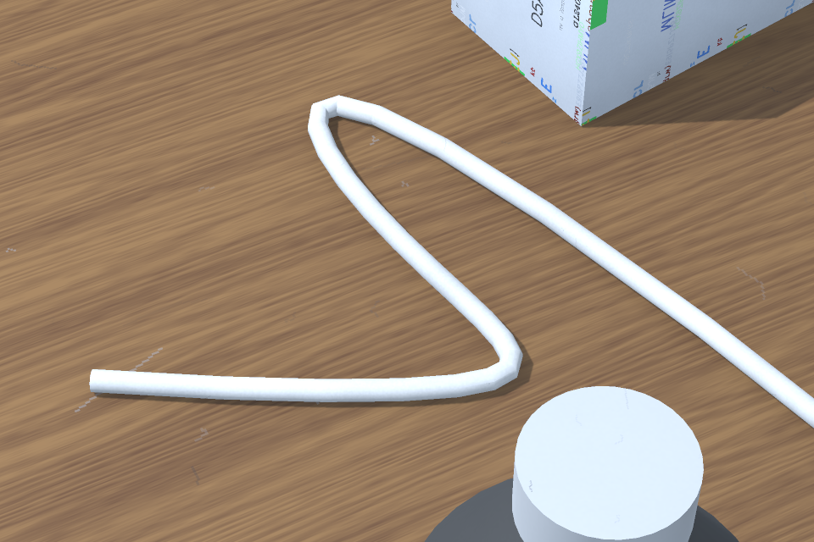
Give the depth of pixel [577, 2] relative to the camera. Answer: Roughly 54.8 centimeters.
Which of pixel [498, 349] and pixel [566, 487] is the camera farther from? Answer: Pixel [498, 349] lies farther out.
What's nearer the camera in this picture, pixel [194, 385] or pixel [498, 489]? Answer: Should be pixel [498, 489].
